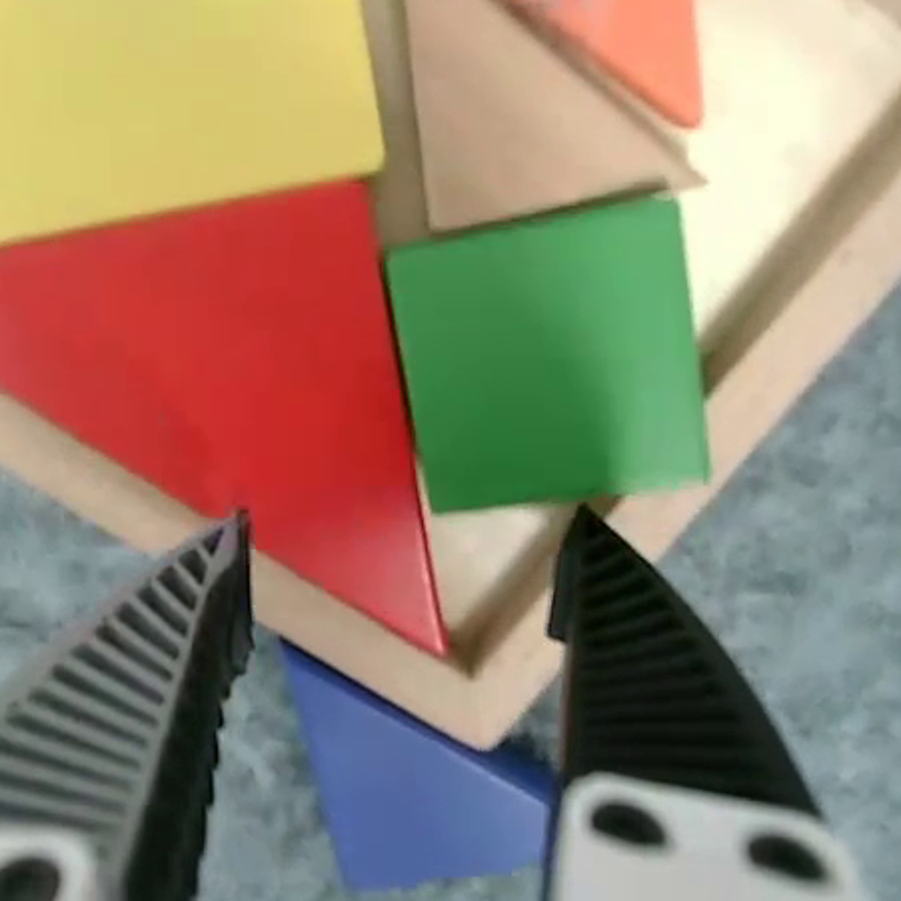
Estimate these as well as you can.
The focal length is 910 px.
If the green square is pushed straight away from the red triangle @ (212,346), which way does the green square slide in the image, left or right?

right

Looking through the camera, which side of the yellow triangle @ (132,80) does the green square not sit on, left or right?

left

